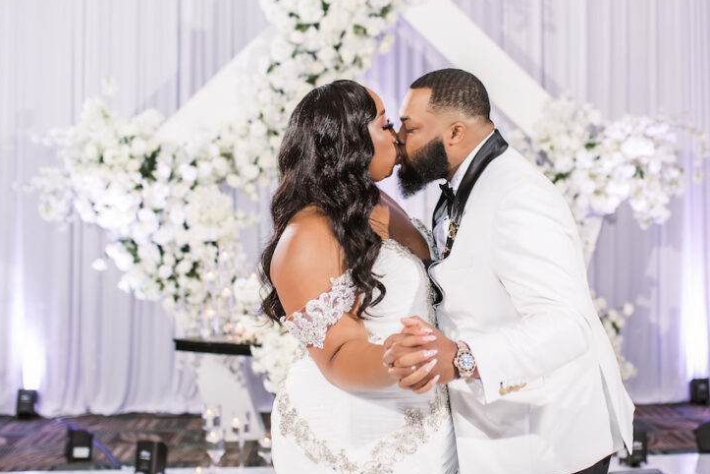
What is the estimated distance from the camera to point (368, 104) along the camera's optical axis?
6.64 ft

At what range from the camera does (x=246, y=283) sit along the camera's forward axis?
14.3 feet

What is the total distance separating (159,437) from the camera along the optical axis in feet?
19.4

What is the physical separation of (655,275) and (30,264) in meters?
5.30

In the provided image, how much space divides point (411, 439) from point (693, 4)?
20.7 ft

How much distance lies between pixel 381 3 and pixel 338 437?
3.35 meters

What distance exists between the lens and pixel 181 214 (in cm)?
457

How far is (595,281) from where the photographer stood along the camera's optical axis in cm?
686

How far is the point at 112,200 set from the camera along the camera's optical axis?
4.49 m

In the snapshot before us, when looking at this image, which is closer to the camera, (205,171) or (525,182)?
(525,182)

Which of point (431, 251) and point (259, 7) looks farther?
point (259, 7)

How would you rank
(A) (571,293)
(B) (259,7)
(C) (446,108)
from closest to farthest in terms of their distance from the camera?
(A) (571,293)
(C) (446,108)
(B) (259,7)

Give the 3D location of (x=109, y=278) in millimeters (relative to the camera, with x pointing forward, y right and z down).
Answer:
(6802, -2014, 341)

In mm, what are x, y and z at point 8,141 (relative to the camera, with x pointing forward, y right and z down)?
(6891, -2871, -799)

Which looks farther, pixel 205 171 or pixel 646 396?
pixel 646 396

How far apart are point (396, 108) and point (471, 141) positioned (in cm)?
458

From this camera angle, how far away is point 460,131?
2.19 meters

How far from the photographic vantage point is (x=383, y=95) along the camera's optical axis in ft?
22.3

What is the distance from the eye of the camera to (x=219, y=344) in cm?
449

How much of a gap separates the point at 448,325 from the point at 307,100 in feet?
2.24

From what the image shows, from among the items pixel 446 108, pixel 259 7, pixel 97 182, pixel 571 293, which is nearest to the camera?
pixel 571 293

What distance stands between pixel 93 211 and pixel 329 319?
3.08 m

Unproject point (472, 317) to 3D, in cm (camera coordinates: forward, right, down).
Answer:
(202, 30, 20)
